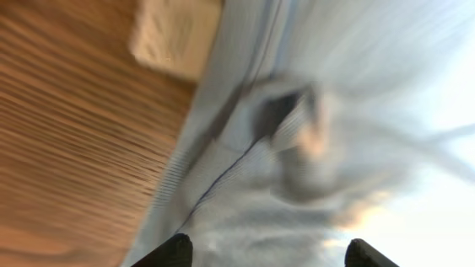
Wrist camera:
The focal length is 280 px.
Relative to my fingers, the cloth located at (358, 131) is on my right.
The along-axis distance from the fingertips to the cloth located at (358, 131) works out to 3.0 centimetres.
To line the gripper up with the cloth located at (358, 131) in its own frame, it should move 3.5 centimetres to the right and 3.2 centimetres up.
